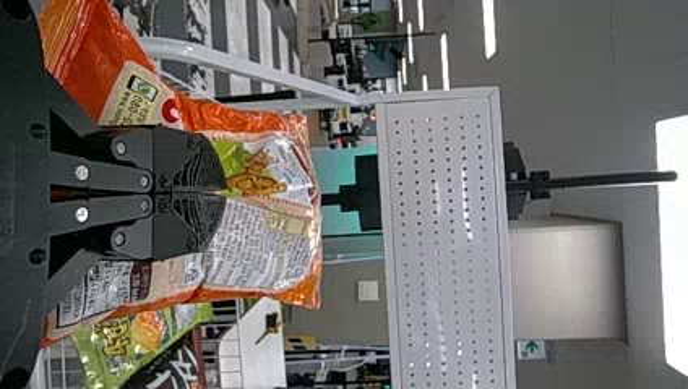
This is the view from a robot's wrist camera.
<question>depth of the spot at 466,138</question>
<answer>0.562 m</answer>
<question>Estimate depth: the spot at 453,128.</question>
<answer>0.562 m</answer>
<question>Find the distance between the spot at 393,205 and the camera.</question>
<answer>0.566 m</answer>
<question>How distant is the spot at 494,164 from the spot at 453,128?</question>
<answer>0.088 m</answer>
<question>Depth estimate for the spot at 411,122, please.</question>
<answer>0.563 m</answer>
<question>What distance is the spot at 409,172 from the camera at?</question>
<answer>0.564 m</answer>
